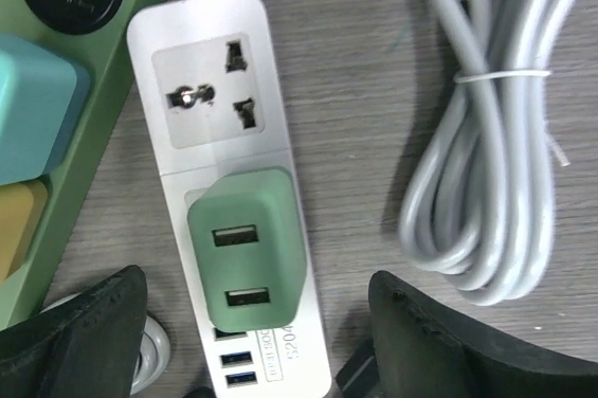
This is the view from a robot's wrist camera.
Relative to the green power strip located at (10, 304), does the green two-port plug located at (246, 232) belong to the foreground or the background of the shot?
the foreground
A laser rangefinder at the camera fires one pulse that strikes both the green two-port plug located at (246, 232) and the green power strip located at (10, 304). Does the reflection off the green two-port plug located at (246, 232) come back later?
no
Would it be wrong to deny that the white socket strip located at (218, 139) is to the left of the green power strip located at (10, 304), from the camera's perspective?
no
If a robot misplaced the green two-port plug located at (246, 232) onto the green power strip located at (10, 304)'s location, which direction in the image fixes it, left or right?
right
